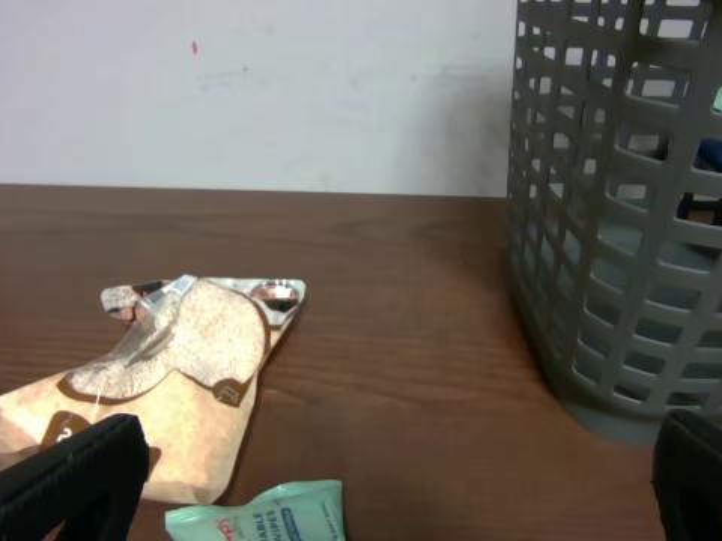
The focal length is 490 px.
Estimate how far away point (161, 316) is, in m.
0.34
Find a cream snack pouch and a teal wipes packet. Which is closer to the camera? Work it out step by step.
Cream snack pouch: at (173, 377), depth ≈ 30.9 cm
Teal wipes packet: at (294, 513), depth ≈ 22.6 cm
Compare the depths: 22.6 < 30.9
Answer: teal wipes packet
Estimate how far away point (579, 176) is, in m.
0.25
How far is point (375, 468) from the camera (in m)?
0.28
